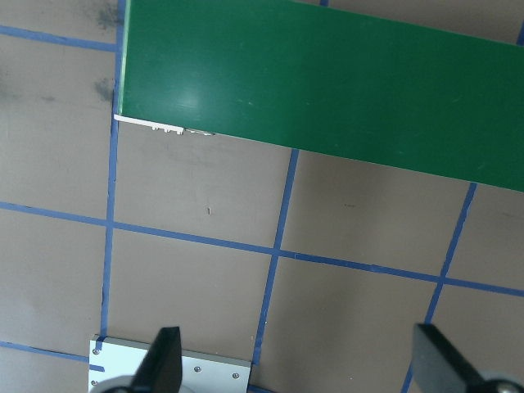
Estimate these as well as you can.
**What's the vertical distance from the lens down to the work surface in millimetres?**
498 mm

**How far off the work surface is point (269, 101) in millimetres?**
70 mm

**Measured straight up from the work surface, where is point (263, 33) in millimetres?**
67 mm

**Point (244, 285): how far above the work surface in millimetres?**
0 mm

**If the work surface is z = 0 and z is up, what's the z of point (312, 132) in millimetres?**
72 mm

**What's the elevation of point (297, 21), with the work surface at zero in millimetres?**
67 mm

